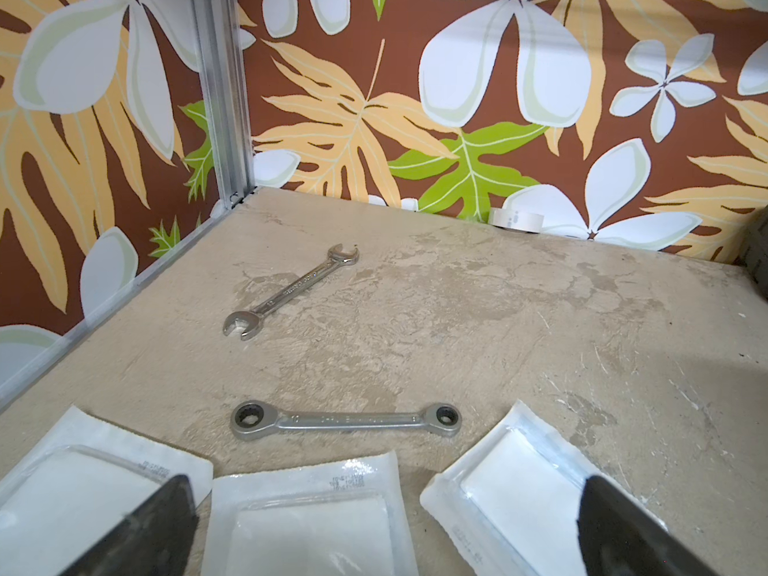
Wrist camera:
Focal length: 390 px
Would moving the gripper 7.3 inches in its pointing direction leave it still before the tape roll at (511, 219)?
Yes.
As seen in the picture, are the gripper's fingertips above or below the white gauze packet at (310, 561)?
Above.
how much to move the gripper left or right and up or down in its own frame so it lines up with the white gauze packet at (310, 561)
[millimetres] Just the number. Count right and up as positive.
[-35, -99]
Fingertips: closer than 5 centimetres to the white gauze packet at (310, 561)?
No.
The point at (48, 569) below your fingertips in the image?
Yes.
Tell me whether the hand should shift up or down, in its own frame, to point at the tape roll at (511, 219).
down
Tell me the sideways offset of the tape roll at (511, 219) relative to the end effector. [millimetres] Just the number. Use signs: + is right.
+144
